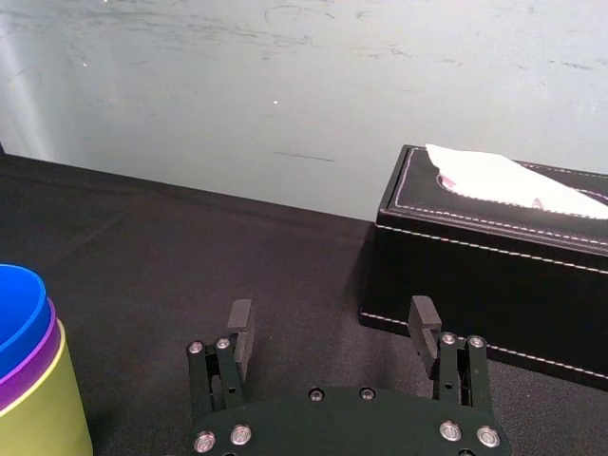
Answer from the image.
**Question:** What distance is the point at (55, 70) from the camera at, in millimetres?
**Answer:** About 752 millimetres.

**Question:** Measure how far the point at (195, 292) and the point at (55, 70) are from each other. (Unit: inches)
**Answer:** About 28.6 inches, straight-line.

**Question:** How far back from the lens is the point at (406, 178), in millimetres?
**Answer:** The camera is 260 millimetres from the point at (406, 178).

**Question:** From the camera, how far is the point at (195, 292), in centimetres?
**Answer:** Around 29.6 centimetres.

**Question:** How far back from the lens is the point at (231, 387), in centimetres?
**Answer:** Looks like 14.4 centimetres.

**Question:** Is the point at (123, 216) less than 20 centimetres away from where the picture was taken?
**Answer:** No.

